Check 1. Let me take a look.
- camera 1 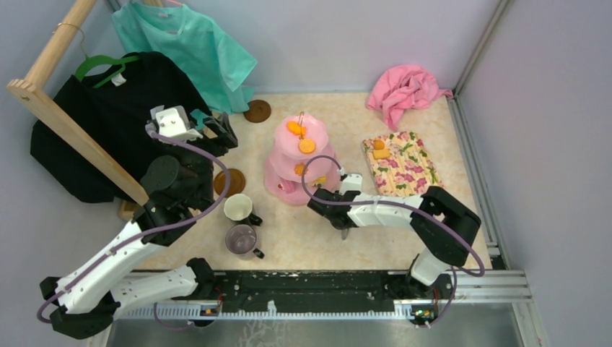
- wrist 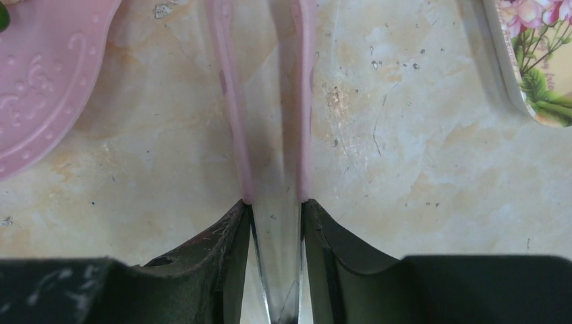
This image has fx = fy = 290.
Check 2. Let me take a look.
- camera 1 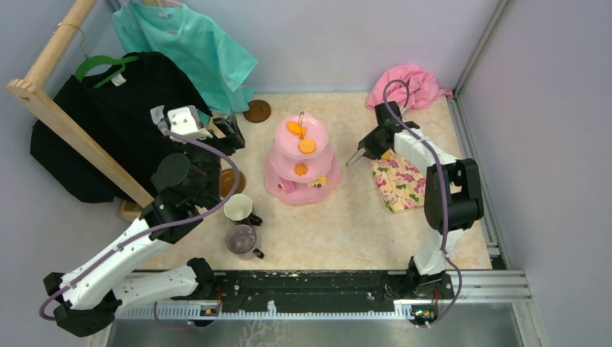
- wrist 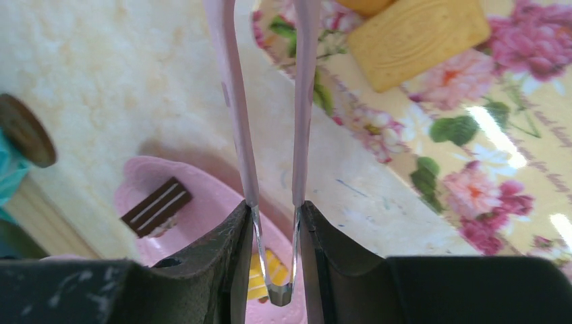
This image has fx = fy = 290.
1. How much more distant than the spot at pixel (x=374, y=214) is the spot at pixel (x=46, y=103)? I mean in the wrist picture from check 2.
140 mm.
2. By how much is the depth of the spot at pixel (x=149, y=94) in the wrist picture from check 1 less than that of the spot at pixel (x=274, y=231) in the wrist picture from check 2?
127 mm.
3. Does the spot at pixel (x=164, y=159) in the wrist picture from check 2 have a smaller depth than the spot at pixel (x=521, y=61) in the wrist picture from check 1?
Nope.
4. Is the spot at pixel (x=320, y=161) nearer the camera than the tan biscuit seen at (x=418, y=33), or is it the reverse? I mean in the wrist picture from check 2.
The tan biscuit seen at (x=418, y=33).
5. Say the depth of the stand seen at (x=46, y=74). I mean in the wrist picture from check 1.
123 mm.
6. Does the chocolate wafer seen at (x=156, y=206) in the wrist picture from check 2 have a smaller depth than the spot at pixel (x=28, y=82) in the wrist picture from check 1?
Nope.
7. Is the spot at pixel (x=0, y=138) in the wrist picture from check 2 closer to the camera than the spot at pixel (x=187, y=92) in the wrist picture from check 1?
Nope.
